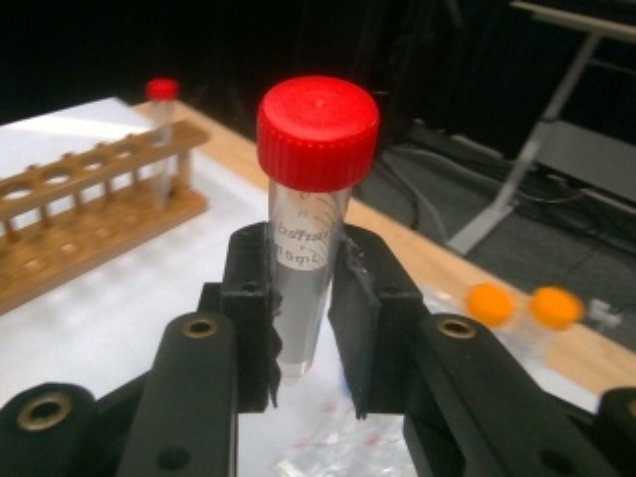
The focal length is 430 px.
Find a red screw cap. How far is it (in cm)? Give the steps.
Position in the image: (317, 114)
Endpoints: (256, 125), (374, 142)
Span in pixels = √((374 − 256)² + (142 − 125)²) = 119 px
True span ≈ 1.7 cm
Depth = focal length × true span ÷ span in pixels = 430 × 1.7 ÷ 119 = 6.1 cm
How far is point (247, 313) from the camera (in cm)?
7.6
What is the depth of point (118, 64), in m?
1.371
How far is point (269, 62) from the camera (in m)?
1.586
